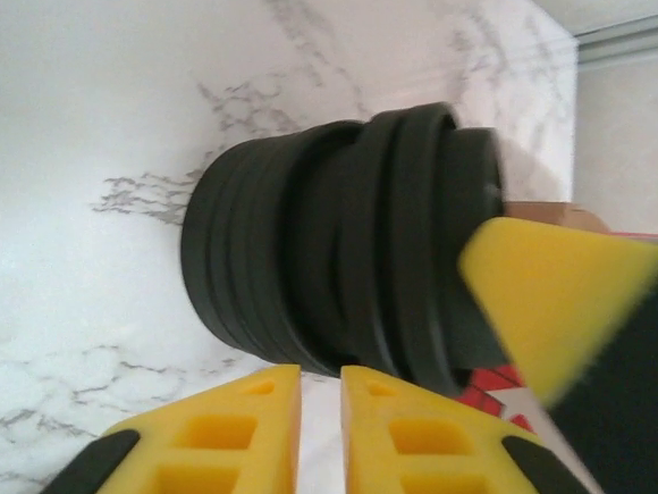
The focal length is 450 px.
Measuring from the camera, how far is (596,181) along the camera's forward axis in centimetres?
58.7

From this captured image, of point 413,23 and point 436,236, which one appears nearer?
point 436,236

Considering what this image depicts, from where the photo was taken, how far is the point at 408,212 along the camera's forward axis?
108 millimetres

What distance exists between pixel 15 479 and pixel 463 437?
0.421 ft

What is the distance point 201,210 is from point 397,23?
17.0 cm

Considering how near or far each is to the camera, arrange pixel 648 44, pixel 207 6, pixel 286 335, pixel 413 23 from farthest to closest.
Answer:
pixel 648 44
pixel 413 23
pixel 207 6
pixel 286 335

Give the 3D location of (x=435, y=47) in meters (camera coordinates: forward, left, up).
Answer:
(0.281, -0.067, 0.126)

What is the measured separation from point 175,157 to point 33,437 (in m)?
0.096

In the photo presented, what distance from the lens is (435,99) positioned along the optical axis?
0.285m

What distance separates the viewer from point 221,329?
158 millimetres

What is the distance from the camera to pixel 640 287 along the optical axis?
0.235 feet

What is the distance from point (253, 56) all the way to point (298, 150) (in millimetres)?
66

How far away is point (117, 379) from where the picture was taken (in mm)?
142

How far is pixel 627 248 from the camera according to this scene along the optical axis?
7.5cm

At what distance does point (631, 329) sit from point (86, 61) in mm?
150

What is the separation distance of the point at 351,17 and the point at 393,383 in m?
0.195

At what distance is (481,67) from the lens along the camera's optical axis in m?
0.333

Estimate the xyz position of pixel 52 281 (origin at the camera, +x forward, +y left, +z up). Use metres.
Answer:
(0.126, 0.081, -0.010)

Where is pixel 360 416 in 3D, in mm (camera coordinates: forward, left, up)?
(69, -5, -26)

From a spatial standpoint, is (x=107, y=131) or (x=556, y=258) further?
(x=107, y=131)

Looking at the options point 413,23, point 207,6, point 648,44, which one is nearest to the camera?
point 207,6

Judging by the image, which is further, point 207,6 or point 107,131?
point 207,6

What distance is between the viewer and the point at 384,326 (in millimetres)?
112
